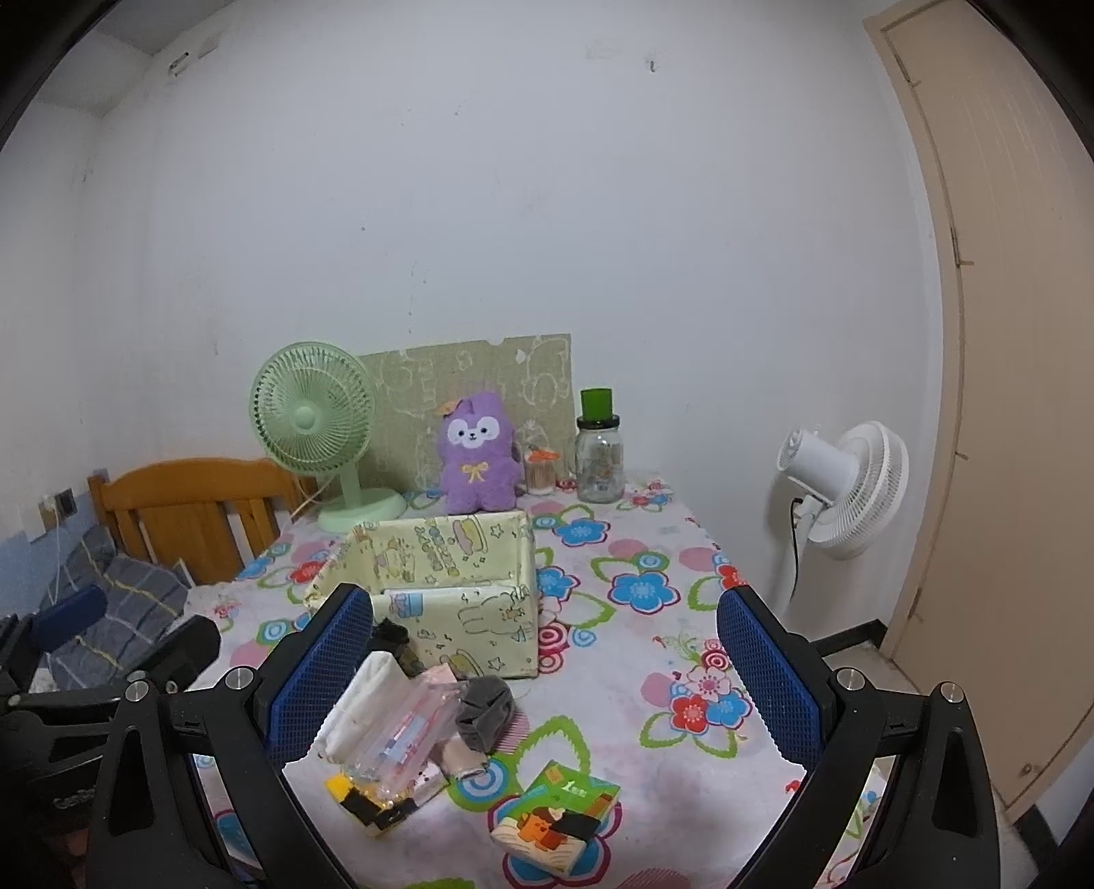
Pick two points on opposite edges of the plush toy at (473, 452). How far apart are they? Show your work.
True size ≈ 12.7 cm
Opposite edges: (440, 455), (513, 450)
Size in pixels = √((513 − 440)² + (455 − 450)²) = 73 px
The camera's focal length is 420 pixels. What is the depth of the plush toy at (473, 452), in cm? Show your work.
Depth = focal length × true size / size in pixels = 420 × 12.7 / 73 = 73.1 cm
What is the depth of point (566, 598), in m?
0.45
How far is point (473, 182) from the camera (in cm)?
65.6
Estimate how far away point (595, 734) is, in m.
0.27
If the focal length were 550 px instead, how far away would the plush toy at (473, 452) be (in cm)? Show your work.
Depth = focal length × true size / size in pixels = 550 × 12.7 / 73 = 95.7 cm
